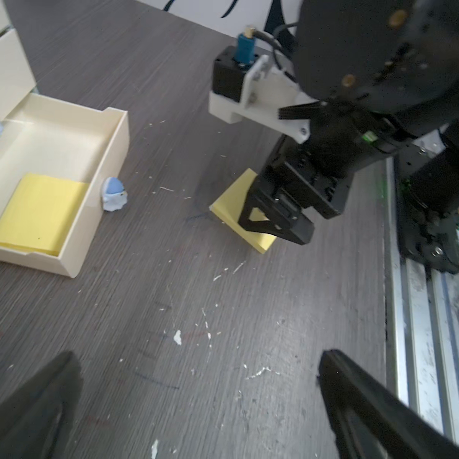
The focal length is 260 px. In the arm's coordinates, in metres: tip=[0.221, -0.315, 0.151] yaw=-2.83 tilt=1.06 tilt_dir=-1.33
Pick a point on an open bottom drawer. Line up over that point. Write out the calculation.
Open bottom drawer: pixel (80, 114)
Spot straight below the gripper: (173, 386)
Gap right in the picture ≈ -0.123 m
Gap up in the picture ≈ 0.252 m
Picture right, in the arm's axes = (cos(yaw), sin(yaw)) = (cos(-2.83), sin(-2.83)) = (-0.952, -0.307)
Picture up, in the arm's axes = (-sin(yaw), cos(yaw)) = (0.307, -0.952)
Move = gap right * picture right + gap up * picture up = -0.123 * (-0.952, -0.307) + 0.252 * (0.307, -0.952) = (0.194, -0.202) m
New position = tip + move = (0.221, -0.315) + (0.194, -0.202) = (0.415, -0.517) m
Distance to move = sqrt(0.194^2 + (-0.202)^2) = 0.280 m
Already lined up (within 0.02 m)? 0.280 >= 0.02, so no
